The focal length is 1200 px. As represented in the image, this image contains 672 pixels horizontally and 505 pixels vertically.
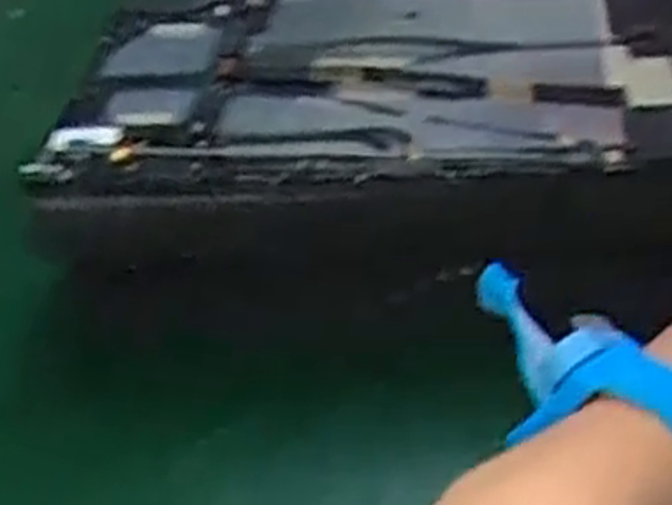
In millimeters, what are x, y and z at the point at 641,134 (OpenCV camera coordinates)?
(97, -37, 381)

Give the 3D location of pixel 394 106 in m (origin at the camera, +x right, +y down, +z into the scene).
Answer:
(0.020, -0.050, 0.416)

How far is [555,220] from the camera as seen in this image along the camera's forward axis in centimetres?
38.2

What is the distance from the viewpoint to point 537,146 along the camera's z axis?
38.3cm

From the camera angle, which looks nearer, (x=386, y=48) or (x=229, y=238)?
(x=229, y=238)

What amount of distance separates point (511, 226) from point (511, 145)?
0.085 feet

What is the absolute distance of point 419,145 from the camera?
1.269 ft

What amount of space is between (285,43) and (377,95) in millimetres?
51

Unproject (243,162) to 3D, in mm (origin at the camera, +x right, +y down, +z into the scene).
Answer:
(-30, -29, 395)

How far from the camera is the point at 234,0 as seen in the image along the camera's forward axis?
1.569 feet

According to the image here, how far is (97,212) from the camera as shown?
39.3cm

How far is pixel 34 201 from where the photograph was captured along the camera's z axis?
39.7 cm

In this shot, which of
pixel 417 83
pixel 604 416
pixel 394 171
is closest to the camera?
pixel 604 416

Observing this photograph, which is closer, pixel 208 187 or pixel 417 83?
pixel 208 187

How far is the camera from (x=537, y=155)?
379mm

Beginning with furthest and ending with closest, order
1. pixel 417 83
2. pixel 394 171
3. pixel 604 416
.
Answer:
pixel 417 83 → pixel 394 171 → pixel 604 416

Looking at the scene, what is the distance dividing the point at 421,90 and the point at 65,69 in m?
0.736

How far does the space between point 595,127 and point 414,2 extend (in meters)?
0.115

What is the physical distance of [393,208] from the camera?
0.382 metres

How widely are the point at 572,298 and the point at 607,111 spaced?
0.206ft

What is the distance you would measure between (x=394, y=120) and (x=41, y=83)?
777mm

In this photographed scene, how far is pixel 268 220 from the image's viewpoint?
39.0cm

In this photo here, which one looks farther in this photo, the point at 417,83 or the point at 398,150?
the point at 417,83
